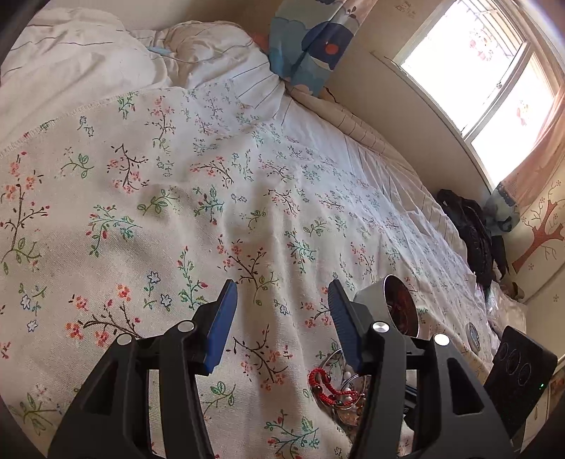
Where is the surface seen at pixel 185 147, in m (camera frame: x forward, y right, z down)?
(0.262, -0.131, -0.111)

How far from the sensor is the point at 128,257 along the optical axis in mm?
124

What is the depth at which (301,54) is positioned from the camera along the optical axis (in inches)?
25.72

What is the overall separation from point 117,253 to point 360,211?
1.382 feet

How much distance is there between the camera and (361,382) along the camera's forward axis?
182mm

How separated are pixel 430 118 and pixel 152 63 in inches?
47.58

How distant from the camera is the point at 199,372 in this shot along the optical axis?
63mm

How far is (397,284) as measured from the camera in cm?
27.7

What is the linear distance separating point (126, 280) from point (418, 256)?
0.545m

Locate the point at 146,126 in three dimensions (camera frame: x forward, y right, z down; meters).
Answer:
(0.193, -0.155, -0.118)

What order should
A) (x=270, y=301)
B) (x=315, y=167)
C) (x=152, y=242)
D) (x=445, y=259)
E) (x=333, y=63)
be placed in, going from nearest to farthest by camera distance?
(x=152, y=242) < (x=270, y=301) < (x=315, y=167) < (x=445, y=259) < (x=333, y=63)

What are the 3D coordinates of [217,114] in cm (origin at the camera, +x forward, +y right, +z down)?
(38.6, -13.1, -23.3)

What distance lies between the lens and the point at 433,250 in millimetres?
589

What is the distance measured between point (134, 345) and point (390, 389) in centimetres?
8.8

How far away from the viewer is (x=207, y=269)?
188mm

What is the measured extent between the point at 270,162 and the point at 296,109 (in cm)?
44.5

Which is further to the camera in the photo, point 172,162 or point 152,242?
point 172,162

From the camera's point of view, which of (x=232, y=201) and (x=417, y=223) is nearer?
(x=232, y=201)

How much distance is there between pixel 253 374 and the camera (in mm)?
140

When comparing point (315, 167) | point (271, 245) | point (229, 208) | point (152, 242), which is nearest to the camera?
point (152, 242)

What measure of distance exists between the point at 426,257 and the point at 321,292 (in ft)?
1.432

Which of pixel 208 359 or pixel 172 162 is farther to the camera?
pixel 172 162

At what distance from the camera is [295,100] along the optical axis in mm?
755
